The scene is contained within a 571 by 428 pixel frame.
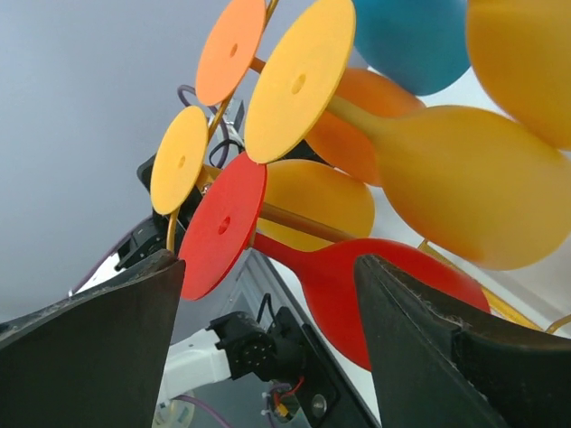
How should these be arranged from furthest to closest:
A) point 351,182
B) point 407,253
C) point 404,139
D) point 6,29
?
point 6,29 → point 351,182 → point 407,253 → point 404,139

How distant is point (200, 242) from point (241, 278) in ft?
2.19

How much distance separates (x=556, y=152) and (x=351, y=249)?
11.6cm

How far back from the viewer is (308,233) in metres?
0.26

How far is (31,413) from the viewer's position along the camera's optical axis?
60 millimetres

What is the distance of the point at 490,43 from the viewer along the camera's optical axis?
17.4 cm

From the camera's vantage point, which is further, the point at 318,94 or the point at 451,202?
the point at 451,202

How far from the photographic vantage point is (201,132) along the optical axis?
0.23 m

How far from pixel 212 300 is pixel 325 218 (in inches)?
25.18

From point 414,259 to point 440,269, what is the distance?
16mm

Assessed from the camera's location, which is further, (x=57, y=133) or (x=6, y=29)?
(x=57, y=133)

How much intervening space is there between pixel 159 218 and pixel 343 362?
32.0cm

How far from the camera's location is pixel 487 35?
6.80 inches

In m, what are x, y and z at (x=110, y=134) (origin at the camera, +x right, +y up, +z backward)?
(-0.292, 0.132, -0.638)

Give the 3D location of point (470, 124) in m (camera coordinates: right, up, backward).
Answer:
(0.092, 0.045, -0.195)

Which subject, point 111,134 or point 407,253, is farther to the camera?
point 111,134

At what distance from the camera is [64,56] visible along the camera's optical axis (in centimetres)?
56.7

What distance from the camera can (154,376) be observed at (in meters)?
0.12

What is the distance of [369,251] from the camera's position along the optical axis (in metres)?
0.22

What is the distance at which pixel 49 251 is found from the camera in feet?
2.23

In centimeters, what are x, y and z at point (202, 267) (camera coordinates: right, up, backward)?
(-3.9, -2.5, -18.1)

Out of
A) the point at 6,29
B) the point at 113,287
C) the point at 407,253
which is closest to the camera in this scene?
the point at 113,287

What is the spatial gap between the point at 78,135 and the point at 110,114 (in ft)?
0.21
